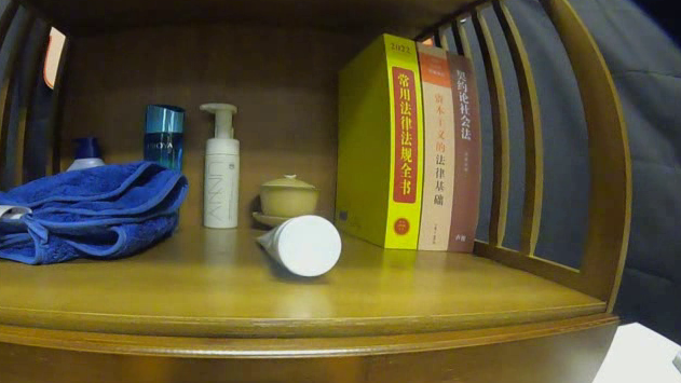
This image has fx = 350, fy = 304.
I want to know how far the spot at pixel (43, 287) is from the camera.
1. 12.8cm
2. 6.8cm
1
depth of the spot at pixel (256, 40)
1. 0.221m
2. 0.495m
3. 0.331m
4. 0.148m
2
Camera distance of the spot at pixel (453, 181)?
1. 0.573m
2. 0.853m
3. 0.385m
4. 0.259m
3
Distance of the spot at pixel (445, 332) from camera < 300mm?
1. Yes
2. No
1
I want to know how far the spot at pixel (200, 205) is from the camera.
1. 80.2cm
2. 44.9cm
2
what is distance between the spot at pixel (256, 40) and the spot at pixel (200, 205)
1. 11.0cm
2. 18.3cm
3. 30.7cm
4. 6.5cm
3
